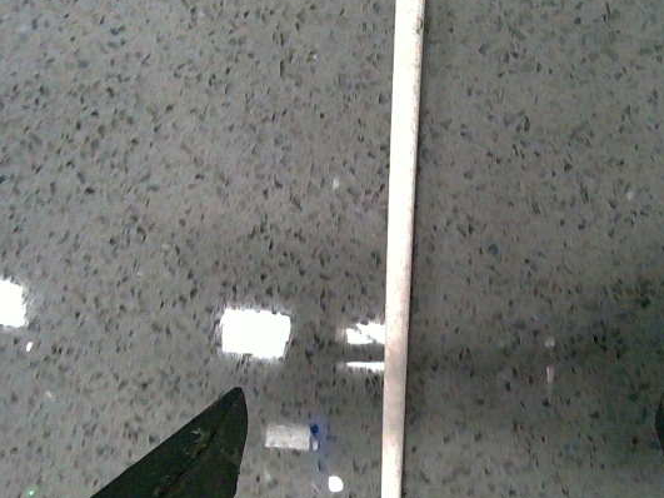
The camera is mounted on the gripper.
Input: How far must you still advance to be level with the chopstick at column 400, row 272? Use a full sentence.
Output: The approach depth from the fingertips to the chopstick at column 400, row 272 is about 0.044 metres.
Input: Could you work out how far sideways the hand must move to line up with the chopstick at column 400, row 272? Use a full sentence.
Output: Lining my fingers up with the chopstick at column 400, row 272 takes a sideways move of 0.008 metres left.
